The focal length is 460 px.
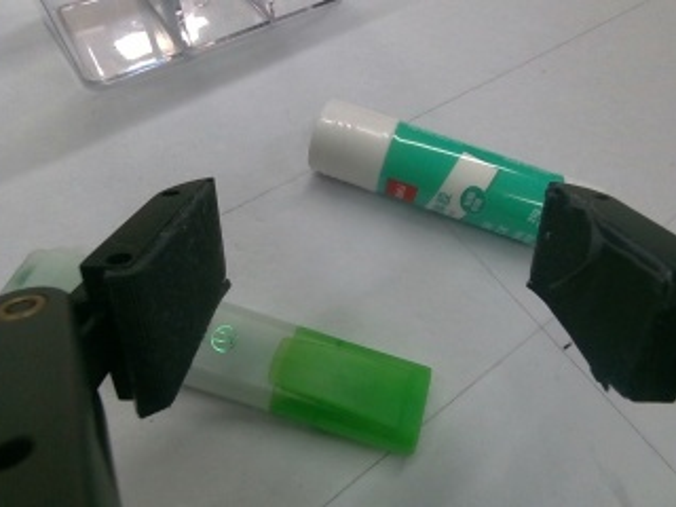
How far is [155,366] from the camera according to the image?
7.9 centimetres

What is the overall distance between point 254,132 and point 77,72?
7.9 cm

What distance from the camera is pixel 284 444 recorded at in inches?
4.89

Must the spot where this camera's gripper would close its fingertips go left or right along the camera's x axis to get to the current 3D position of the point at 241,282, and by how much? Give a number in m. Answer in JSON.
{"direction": "left", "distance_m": 0.038}

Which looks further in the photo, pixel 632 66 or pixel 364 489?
pixel 632 66

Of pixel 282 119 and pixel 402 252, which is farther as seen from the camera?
pixel 282 119

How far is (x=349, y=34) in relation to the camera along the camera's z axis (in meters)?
0.210

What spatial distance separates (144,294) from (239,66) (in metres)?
0.149

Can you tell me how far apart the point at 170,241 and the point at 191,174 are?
0.299 ft

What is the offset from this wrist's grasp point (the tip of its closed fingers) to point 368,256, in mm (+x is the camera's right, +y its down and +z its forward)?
(3, 6, 47)

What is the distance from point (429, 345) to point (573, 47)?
16.9cm

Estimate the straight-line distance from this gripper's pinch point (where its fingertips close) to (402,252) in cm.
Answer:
5.0

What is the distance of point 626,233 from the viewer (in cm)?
8.1

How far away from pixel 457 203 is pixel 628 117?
4.23 inches

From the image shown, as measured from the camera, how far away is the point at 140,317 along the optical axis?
75 millimetres

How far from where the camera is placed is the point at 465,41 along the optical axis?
8.38 inches

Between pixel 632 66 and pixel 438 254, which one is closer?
pixel 438 254

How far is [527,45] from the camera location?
213mm

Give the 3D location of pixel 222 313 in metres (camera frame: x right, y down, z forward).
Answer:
(-0.032, 0.017, 0.128)

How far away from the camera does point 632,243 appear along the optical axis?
3.08 inches

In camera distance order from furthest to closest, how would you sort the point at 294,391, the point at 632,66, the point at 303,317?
the point at 632,66, the point at 303,317, the point at 294,391

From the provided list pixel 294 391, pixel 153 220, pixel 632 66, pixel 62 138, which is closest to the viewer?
pixel 153 220

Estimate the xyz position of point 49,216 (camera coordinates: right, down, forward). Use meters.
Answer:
(-0.096, -0.012, 0.155)

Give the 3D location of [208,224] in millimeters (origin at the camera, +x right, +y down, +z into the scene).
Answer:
(-28, -6, 101)

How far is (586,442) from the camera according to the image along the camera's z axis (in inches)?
5.06

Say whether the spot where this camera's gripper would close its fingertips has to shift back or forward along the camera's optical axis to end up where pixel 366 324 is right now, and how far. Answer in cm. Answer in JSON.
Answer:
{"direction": "forward", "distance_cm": 3.5}

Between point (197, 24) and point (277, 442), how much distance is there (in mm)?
181
